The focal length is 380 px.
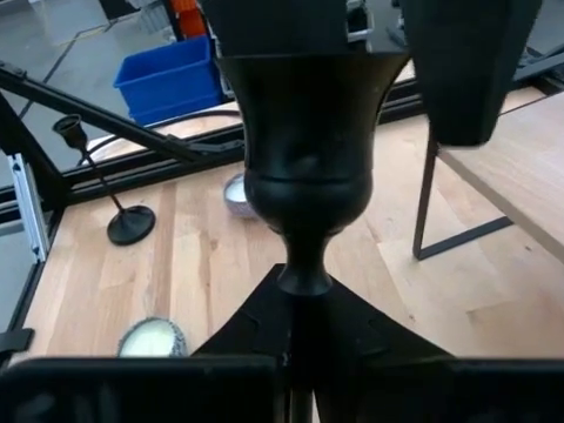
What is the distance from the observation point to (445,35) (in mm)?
82

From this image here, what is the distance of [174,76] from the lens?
2065mm

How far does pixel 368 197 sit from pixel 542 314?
337 mm

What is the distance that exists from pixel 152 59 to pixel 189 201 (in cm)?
209.4

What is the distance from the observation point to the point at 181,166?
568 mm

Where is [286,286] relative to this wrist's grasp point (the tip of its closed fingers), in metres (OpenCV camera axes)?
(-0.002, -0.002, -0.021)

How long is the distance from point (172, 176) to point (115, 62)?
10.800ft

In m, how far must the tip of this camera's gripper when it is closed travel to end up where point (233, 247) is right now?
0.35

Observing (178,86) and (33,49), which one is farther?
(33,49)

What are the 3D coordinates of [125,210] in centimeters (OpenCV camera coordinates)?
(-22.0, -0.1, 51.8)

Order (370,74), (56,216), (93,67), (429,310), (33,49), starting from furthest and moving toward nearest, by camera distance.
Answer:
(33,49) > (93,67) > (56,216) > (429,310) > (370,74)

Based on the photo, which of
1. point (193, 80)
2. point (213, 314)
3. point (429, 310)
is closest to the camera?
point (429, 310)

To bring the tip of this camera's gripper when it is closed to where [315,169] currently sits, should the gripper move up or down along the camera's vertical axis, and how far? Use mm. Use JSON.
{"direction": "up", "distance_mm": 28}

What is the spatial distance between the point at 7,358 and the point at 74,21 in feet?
15.81

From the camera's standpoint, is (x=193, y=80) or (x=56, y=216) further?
(x=193, y=80)

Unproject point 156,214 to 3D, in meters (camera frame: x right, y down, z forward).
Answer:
(-0.176, 0.004, 0.523)

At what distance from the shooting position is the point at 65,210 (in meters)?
0.57

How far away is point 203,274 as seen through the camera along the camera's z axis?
43.3 centimetres

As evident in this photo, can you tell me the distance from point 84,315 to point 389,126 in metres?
0.48

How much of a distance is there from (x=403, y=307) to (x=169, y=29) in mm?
2660

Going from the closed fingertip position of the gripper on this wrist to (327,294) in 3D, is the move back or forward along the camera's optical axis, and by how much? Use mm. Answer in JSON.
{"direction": "back", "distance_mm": 25}

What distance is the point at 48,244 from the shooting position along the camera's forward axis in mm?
519

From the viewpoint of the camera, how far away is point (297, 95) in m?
0.07

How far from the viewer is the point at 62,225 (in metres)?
0.55

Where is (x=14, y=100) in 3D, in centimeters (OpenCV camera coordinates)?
(-35.5, -14.8, 47.9)

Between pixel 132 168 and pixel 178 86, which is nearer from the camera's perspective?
pixel 132 168

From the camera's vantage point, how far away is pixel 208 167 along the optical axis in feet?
1.88
